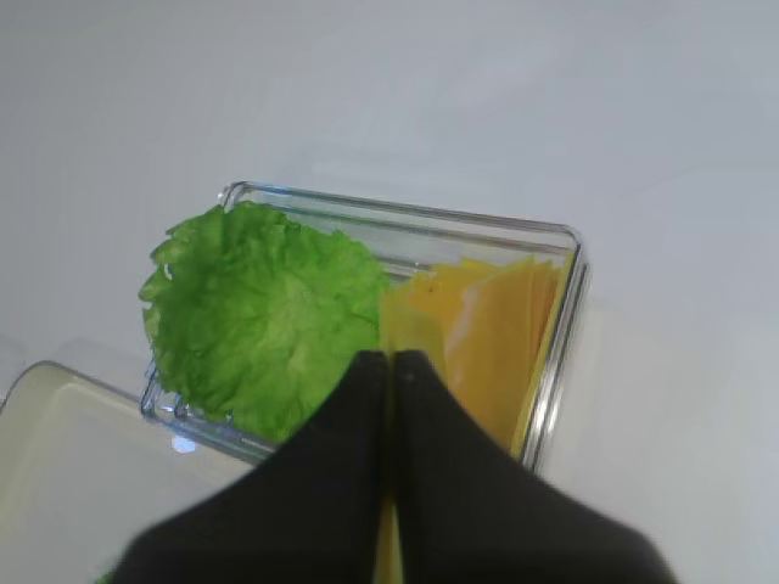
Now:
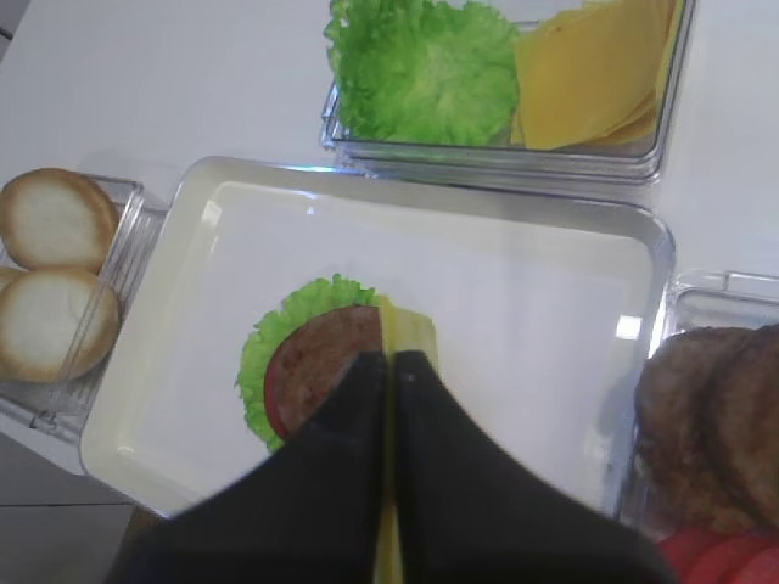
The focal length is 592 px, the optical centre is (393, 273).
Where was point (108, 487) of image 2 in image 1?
out of view
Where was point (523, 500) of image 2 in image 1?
on the gripper
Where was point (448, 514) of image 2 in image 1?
on the gripper
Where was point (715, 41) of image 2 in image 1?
[611, 318]
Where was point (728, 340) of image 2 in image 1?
out of view
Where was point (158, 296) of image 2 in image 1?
out of view
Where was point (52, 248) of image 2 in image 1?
out of view
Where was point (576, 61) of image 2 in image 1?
[442, 345]
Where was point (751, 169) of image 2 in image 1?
[644, 506]
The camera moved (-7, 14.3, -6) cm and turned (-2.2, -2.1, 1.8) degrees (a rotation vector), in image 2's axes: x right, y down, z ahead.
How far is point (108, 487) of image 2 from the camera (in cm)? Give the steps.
Same point in image 1: out of view, so can't triangulate
Depth by eye ~ 41.4 cm
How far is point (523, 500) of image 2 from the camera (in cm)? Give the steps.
Same point in image 1: it moves with the camera, so can't triangulate
Depth by eye ~ 6.5 cm
